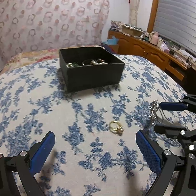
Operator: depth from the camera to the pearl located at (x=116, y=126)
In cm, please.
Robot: 16
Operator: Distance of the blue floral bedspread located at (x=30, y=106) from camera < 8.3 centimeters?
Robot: No
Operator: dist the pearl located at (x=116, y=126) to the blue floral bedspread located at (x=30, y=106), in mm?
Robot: 164
